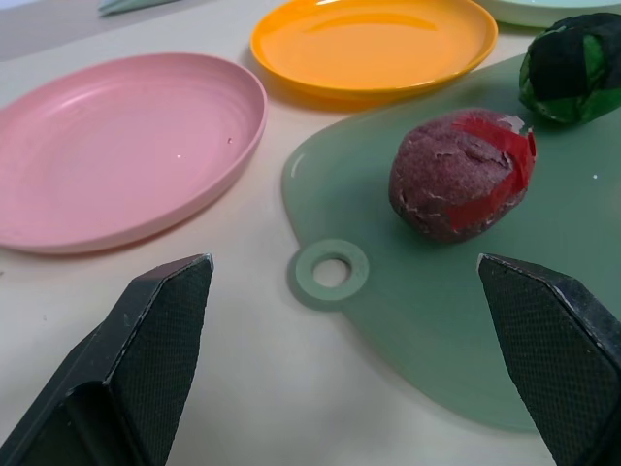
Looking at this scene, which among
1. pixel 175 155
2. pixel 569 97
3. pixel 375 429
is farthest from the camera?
pixel 175 155

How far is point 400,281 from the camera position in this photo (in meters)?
0.174

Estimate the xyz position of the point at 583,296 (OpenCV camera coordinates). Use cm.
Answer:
(5.1, 1.1, 7.0)

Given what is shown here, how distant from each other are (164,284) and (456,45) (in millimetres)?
324

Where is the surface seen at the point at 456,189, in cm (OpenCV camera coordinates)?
(5.8, -1.8, 15.0)

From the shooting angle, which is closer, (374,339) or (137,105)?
(374,339)

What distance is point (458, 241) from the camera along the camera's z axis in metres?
0.171

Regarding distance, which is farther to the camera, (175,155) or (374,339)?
(175,155)

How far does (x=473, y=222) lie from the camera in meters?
0.158

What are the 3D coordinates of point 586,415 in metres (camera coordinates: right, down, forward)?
(0.046, 0.030, 0.063)

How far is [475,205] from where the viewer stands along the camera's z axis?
0.152 meters

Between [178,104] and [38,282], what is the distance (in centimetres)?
16.2

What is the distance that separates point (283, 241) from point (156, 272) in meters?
0.120

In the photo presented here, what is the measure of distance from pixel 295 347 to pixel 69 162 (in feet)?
0.677

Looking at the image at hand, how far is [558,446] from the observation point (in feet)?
0.231

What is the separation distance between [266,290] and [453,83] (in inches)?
8.19

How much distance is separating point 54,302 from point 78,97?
0.621 ft

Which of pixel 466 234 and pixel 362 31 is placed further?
pixel 362 31

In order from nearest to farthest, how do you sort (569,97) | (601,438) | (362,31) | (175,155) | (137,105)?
(601,438)
(569,97)
(175,155)
(137,105)
(362,31)

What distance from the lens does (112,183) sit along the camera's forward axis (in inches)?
9.37

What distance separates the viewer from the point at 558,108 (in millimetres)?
213

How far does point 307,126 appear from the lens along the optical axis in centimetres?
26.4

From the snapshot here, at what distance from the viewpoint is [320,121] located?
0.267 metres
